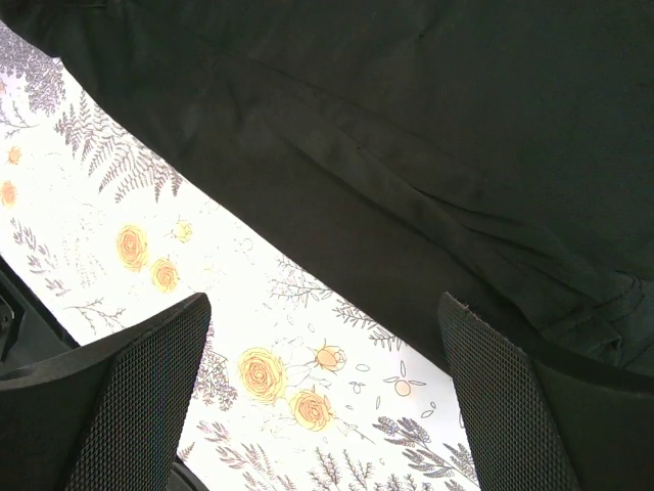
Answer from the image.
How far away from the viewer does the spot at 608,331 sit?
Answer:
18.0 cm
Checking: how far is the spot at 161,40 from my camera right now?
Answer:
28.4 cm
How far off is the spot at 353,360 from whoever took this picture?
Answer:
24.0 cm
What is the true 3D distance from the spot at 169,158 to the spot at 608,331?
Answer:
28.5 cm
Camera-to-spot at 411,399 range?
Answer:
22.6 cm
distance from camera to the spot at 422,387?
Answer:
22.3 cm
Which is at less depth: the spot at 169,158 or the spot at 571,373?
Answer:
the spot at 571,373
